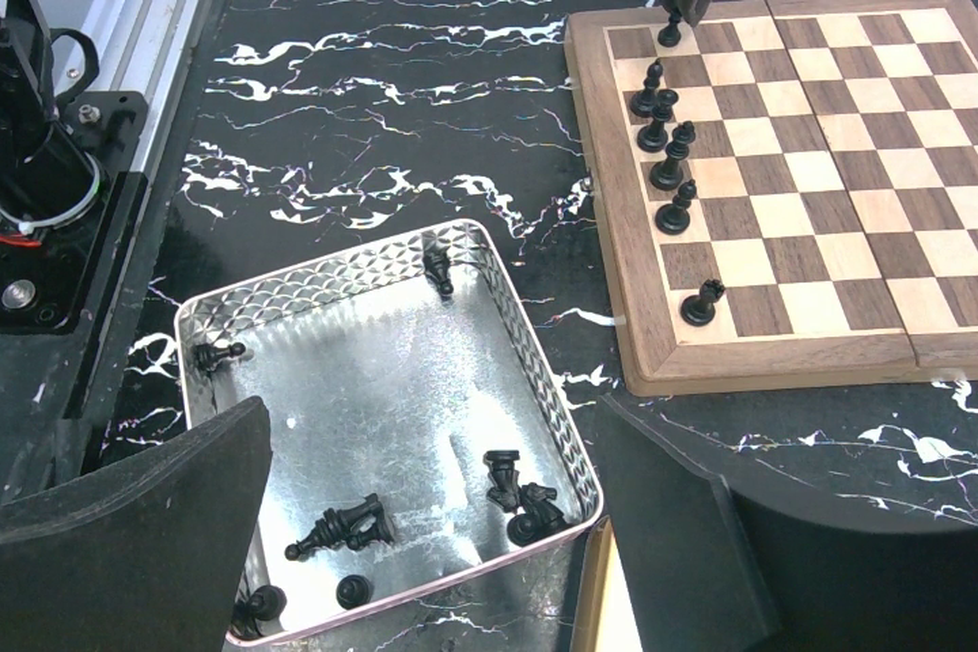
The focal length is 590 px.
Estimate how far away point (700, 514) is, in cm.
9.0
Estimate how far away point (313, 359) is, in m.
0.338
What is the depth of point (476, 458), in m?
0.310
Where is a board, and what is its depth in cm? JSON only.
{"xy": [849, 166], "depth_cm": 35.6}
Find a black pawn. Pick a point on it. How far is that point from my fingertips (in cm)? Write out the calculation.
Where the fingertips would meet: pixel (433, 407), depth ≈ 14.9 cm
Black pawn: pixel (674, 218), depth ≈ 33.7 cm
Ahead = object depth − fingertip depth = 33.7 − 14.9 = 18.8 cm
Right of the fingertips ≈ 13.6 cm
Down from the fingertips ≈ -8.4 cm
Straight-line distance = √(ahead² + right² + down²) = √(18.8² + 13.6² + (-8.4)²) = 24.7 cm
